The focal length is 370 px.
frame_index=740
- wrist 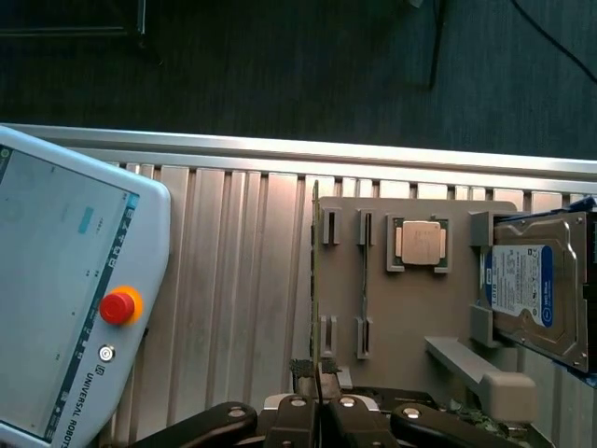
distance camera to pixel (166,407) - 38.8 cm
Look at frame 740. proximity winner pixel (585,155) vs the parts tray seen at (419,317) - The parts tray seen at (419,317)
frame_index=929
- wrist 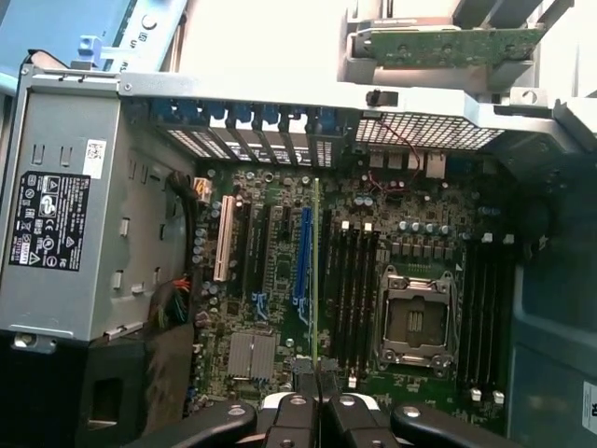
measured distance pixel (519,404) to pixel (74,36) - 58.7 cm
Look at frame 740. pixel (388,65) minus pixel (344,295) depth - 89.8 cm
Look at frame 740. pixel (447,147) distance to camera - 124.9 cm
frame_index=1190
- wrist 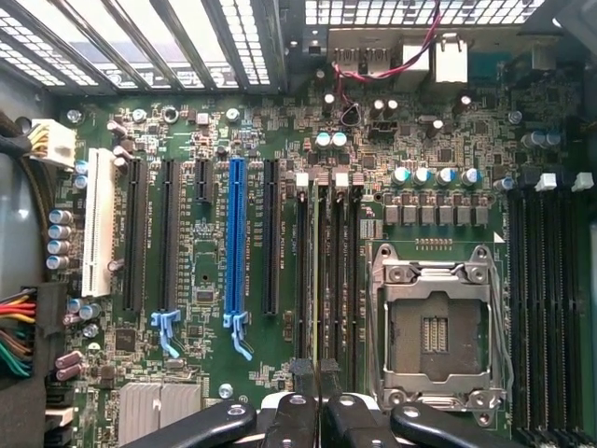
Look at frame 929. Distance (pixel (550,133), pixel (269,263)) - 25.7 cm
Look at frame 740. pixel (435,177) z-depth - 39.2 cm
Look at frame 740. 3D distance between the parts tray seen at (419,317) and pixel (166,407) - 28.3 cm
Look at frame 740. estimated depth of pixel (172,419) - 38.7 cm
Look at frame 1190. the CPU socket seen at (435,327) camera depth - 21.2 cm
